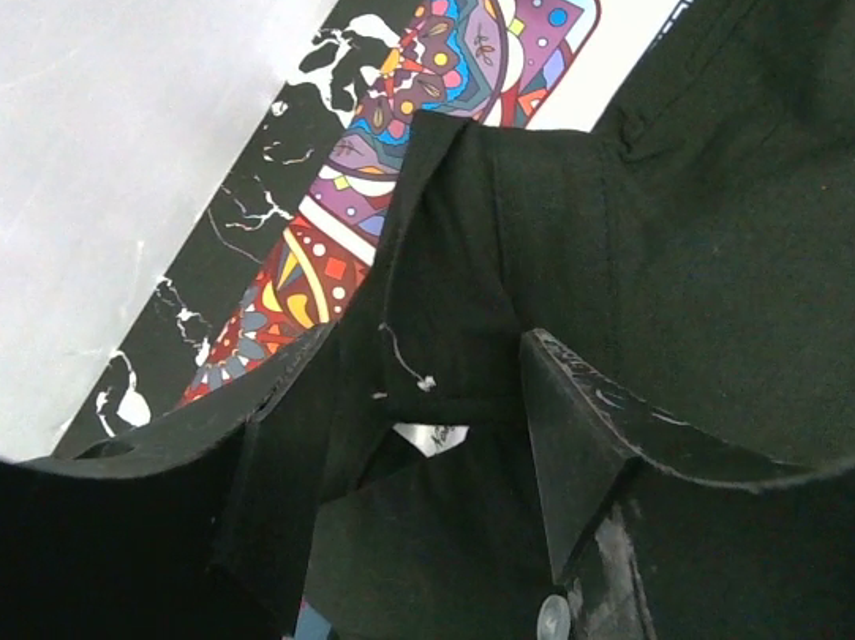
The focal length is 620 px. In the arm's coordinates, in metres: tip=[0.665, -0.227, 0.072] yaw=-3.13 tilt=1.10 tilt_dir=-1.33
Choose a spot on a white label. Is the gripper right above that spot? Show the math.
White label: pixel (432, 436)
Where the gripper would land: (451, 349)
Gap right in the picture ≈ -0.012 m
Gap up in the picture ≈ -0.024 m
Picture right, in the arm's axes = (cos(yaw), sin(yaw)) = (cos(-3.13), sin(-3.13)) = (-1.000, -0.012)
Picture up, in the arm's axes = (-sin(yaw), cos(yaw)) = (0.012, -1.000)
Move = gap right × picture right + gap up × picture up = -0.012 × (-1.000, -0.012) + (-0.024) × (0.012, -1.000) = (0.012, 0.024) m
New position = tip + move = (0.665, -0.227) + (0.012, 0.024) = (0.677, -0.203) m
Distance to move = √(0.012² + 0.024²) = 0.027 m
Lined up (within 0.02 m)? 0.027 ≥ 0.02, so no
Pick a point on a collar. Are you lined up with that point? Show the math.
Collar: pixel (467, 245)
Where the gripper would land: (451, 349)
Gap right in the picture ≈ 0.003 m
Gap up in the picture ≈ 0.028 m
Picture right, in the arm's axes = (cos(yaw), sin(yaw)) = (cos(-3.13), sin(-3.13)) = (-1.000, -0.012)
Picture up, in the arm's axes = (-sin(yaw), cos(yaw)) = (0.012, -1.000)
Move = gap right × picture right + gap up × picture up = 0.003 × (-1.000, -0.012) + 0.028 × (0.012, -1.000) = (-0.003, -0.028) m
New position = tip + move = (0.665, -0.227) + (-0.003, -0.028) = (0.662, -0.255) m
Distance to move = √((-0.003)² + (-0.028)²) = 0.028 m
Lined up (within 0.02 m)? 0.028 ≥ 0.02, so no
